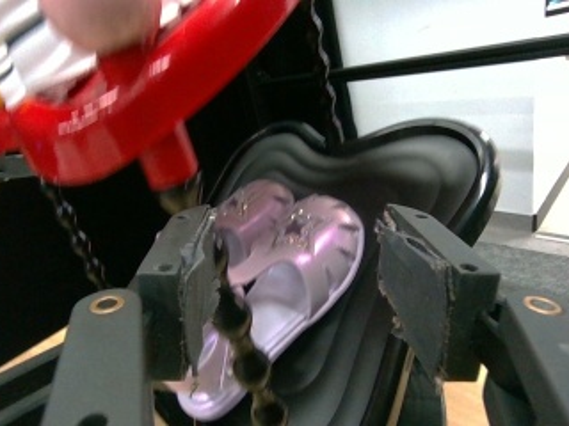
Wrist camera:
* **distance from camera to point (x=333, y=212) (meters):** 0.3
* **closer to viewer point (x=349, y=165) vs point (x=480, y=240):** point (x=349, y=165)
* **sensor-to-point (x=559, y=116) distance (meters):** 1.5
